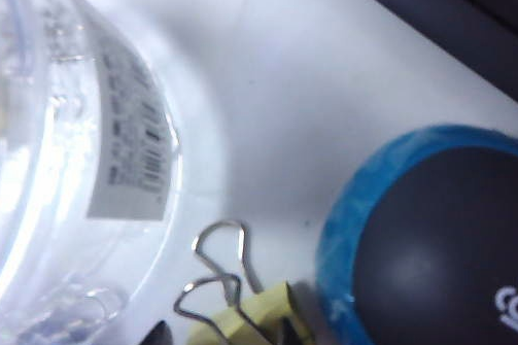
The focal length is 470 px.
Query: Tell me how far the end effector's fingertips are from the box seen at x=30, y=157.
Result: 52 mm
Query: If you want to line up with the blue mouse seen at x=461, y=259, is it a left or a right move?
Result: right
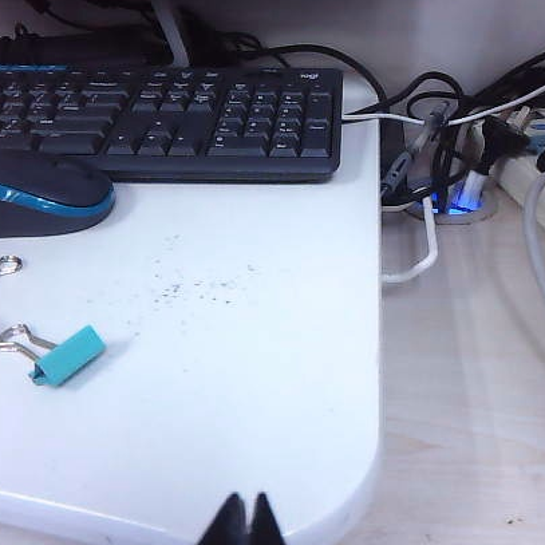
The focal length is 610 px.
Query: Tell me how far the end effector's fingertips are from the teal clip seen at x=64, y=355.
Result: 163 mm
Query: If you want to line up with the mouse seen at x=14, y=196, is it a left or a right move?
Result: left
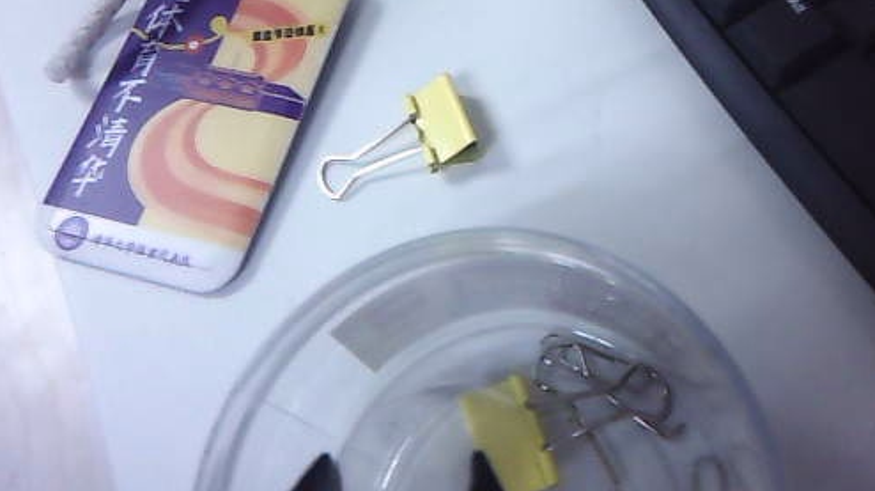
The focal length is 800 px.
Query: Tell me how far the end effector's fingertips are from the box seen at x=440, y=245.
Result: 127 mm
